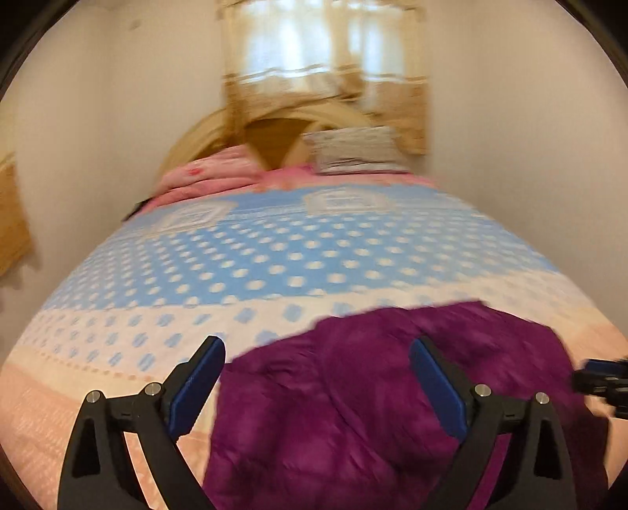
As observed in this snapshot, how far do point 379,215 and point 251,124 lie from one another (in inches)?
44.11

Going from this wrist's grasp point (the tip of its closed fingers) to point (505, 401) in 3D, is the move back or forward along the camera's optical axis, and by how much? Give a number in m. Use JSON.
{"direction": "back", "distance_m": 0.077}

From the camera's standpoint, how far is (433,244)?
1.718ft

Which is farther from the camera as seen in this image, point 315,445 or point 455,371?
point 315,445

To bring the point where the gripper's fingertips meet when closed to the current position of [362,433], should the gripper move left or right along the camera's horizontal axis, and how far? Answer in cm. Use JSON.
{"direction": "right", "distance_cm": 4.1}

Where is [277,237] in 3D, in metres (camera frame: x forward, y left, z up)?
(0.579, 0.096, 0.081)

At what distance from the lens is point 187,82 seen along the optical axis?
3.452 feet

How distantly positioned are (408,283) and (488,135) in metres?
1.613

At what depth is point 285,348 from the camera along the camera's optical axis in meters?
0.266

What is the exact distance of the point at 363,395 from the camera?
0.685 ft

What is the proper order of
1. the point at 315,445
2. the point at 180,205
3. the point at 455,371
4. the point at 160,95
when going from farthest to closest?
the point at 160,95 > the point at 180,205 > the point at 315,445 > the point at 455,371

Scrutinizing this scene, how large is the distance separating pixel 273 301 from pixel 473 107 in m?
1.913

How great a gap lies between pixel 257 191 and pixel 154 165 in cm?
102.5

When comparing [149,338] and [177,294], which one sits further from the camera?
[177,294]

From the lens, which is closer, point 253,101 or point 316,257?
point 316,257

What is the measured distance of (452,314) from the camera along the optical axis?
294 millimetres

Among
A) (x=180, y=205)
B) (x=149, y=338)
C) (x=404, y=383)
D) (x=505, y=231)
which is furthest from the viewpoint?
(x=180, y=205)

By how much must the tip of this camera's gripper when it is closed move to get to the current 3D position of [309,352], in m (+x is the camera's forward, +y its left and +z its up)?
(0.128, 0.007, -0.056)

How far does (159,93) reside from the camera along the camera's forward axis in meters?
1.048

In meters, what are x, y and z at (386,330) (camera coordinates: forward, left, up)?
(0.286, -0.086, -0.073)

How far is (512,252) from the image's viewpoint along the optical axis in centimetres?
47.9

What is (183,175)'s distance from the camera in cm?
98.9

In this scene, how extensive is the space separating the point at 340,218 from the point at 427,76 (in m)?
1.451

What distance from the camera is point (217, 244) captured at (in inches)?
22.52

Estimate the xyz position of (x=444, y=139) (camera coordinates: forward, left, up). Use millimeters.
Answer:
(1372, -914, 941)

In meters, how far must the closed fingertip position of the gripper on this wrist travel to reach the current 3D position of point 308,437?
0.111

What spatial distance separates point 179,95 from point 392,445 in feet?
6.192
